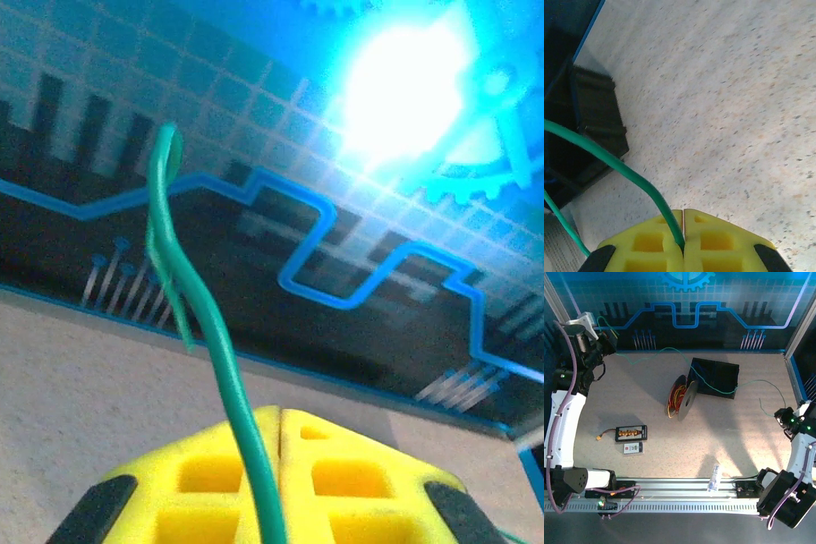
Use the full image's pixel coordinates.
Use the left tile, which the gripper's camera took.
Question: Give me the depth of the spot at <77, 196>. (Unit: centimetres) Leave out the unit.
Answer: 49.7

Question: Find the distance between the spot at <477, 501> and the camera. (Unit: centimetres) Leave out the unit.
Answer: 72.7

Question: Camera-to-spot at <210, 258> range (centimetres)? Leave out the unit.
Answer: 57.0

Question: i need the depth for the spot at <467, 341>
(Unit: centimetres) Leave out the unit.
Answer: 71.5

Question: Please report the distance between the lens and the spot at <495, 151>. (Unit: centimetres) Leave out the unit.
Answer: 48.0

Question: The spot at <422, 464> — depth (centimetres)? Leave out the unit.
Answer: 6.8

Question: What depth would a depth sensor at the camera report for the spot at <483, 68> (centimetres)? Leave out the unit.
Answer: 41.9

